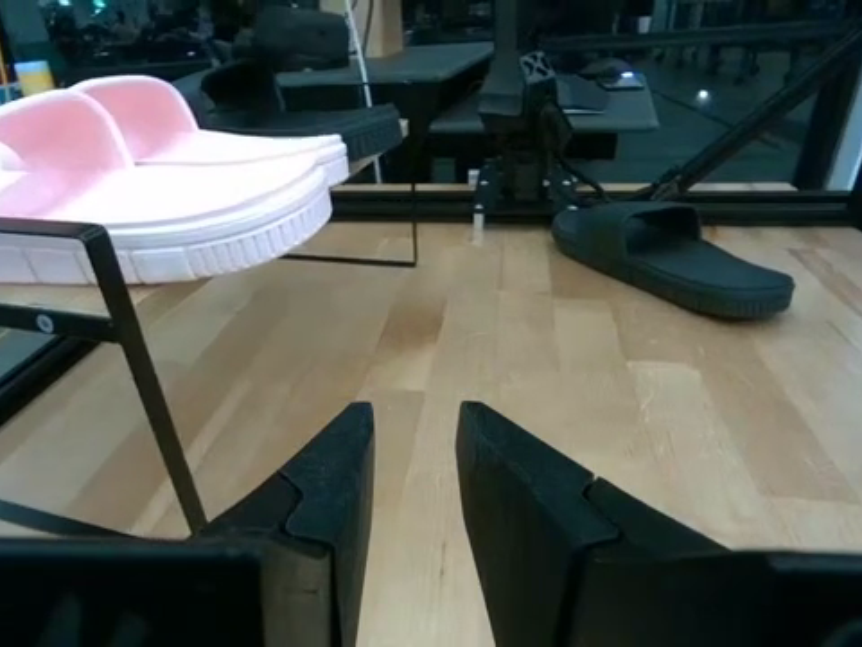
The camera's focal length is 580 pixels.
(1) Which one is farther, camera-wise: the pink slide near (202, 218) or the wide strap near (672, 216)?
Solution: The wide strap.
